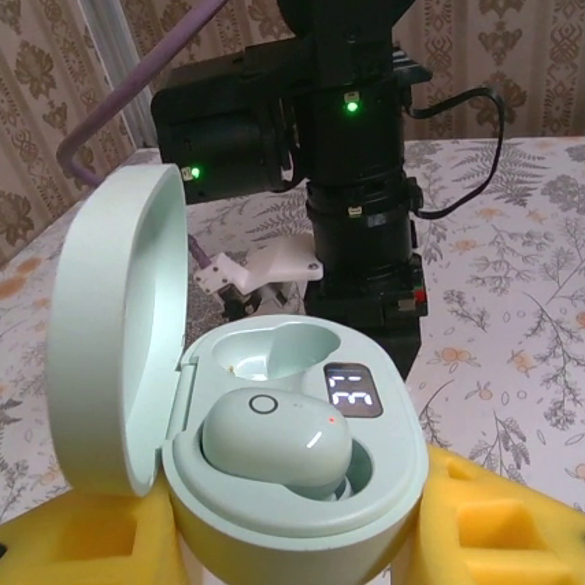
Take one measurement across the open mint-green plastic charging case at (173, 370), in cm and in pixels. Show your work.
Real span ≈ 5.7 cm
Edge pixels: (57, 268), (390, 560)
Apparent span = √((390 - 57)² + (560 - 268)²) = 443 px
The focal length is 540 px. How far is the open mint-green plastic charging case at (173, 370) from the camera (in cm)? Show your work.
Depth = focal length · real span / apparent span = 540 · 5.7 / 443 = 6.9 cm
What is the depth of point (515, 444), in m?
0.325
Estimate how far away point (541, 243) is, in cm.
46.7
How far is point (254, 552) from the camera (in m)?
0.065
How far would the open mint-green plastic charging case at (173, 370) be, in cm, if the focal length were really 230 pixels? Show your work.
Depth = focal length · real span / apparent span = 230 · 5.7 / 443 = 3.0 cm
